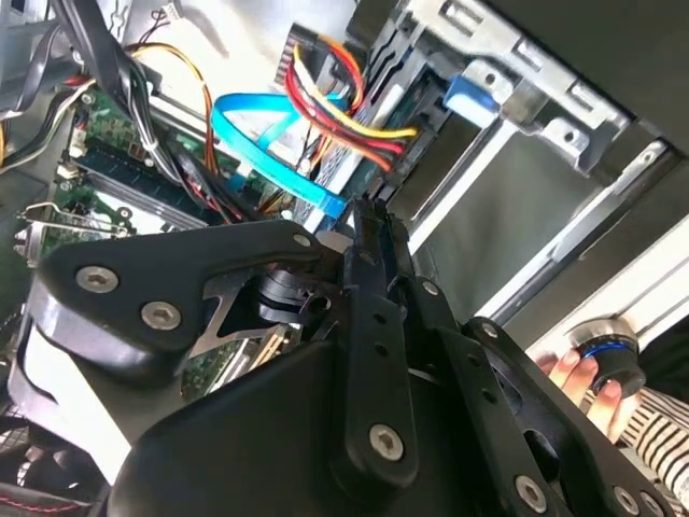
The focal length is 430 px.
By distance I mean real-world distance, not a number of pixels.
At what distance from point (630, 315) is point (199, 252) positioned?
0.446 metres

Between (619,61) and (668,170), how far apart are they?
0.146 feet

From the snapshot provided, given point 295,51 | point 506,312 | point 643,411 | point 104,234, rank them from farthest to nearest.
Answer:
point 643,411, point 104,234, point 506,312, point 295,51

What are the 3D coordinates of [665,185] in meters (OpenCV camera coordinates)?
(0.107, -0.024, 0.140)

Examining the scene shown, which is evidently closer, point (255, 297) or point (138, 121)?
point (255, 297)

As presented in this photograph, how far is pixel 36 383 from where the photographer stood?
2.84 inches

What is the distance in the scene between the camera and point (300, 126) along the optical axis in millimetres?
298

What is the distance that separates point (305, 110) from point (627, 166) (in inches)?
4.41

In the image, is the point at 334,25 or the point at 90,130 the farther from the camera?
the point at 90,130

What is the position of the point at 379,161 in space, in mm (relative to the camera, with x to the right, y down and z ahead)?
(13, -34, 152)

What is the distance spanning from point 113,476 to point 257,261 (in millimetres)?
49

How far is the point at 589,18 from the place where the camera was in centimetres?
11.2

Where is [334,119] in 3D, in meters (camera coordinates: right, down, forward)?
(-0.003, -0.049, 0.151)

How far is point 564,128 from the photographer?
0.473 ft

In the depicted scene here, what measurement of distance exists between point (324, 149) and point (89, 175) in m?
0.170

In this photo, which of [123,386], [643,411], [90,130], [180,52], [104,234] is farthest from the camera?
[643,411]

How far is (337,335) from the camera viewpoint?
0.088m

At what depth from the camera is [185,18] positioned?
265 mm

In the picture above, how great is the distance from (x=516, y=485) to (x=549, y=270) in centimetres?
11.5

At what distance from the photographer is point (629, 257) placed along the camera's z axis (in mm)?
155

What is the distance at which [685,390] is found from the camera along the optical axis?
670 mm

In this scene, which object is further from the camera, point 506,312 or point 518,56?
point 506,312

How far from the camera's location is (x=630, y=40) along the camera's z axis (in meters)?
0.115
